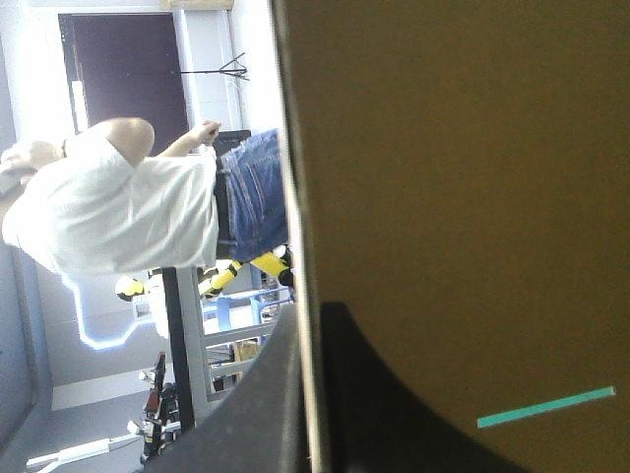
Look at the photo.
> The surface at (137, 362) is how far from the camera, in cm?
Roughly 477.2 cm from the viewpoint.
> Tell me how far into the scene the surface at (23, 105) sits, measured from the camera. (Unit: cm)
The camera is 421.6 cm from the surface at (23, 105).
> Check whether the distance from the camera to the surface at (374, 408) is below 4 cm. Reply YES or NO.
NO
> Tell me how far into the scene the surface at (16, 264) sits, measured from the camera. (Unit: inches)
I'd estimate 171.3 in.
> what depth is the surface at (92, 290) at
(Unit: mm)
It's about 4626 mm away.
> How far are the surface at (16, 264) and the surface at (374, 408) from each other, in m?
Best guess: 5.033 m.
